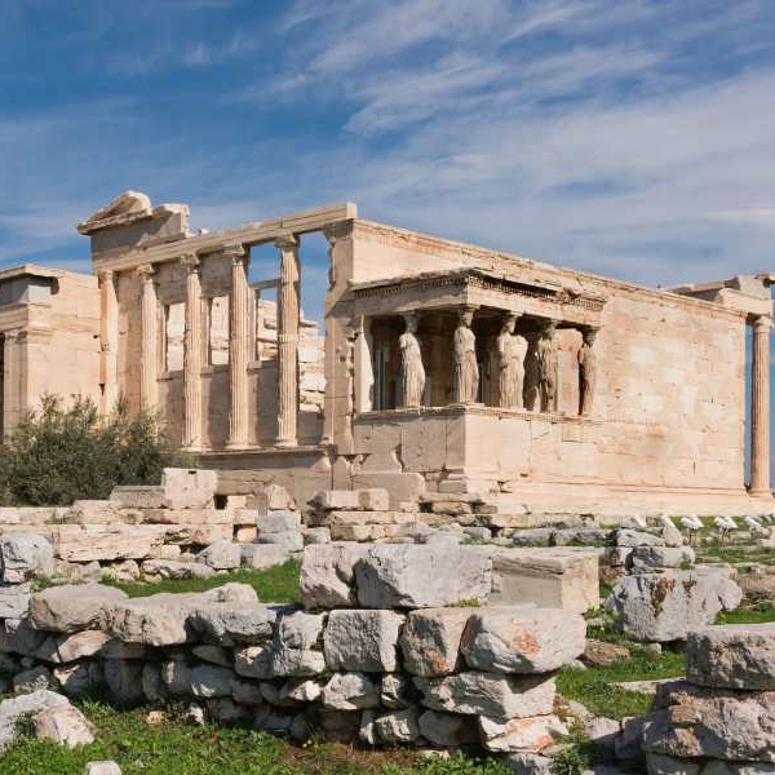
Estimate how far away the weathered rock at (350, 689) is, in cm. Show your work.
Opposite edges: (322, 692), (378, 692)
True size ≈ 32.7 cm
Size in the image = 378 - 322 = 56 px
Focal length ≈ 1350 px
Depth = focal length × true size / size in the image = 1350 × 32.7 / 56 = 788.3 cm
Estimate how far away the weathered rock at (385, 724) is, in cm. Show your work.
Opposite edges: (359, 728), (419, 725)
True size ≈ 33.8 cm
Size in the image = √((419 - 359)² + (728 - 725)²) = 60 px
Depth = focal length × true size / size in the image = 1350 × 33.8 / 60 = 760.5 cm
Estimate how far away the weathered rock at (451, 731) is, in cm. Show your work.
Opposite edges: (418, 727), (477, 738)
True size ≈ 33.1 cm
Size in the image = √((477 - 418)² + (738 - 727)²) = 60 px
Depth = focal length × true size / size in the image = 1350 × 33.1 / 60 = 744.8 cm
